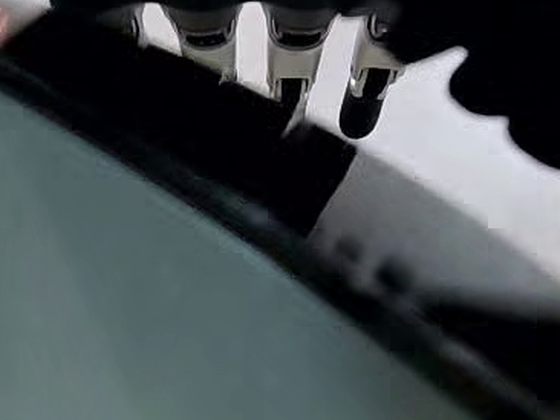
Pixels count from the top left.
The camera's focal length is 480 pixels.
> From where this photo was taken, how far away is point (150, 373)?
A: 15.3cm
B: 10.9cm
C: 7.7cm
C
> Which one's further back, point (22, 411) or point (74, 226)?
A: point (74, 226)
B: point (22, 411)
B
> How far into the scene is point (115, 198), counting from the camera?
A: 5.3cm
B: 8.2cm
A
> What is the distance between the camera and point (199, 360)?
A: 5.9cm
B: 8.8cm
A
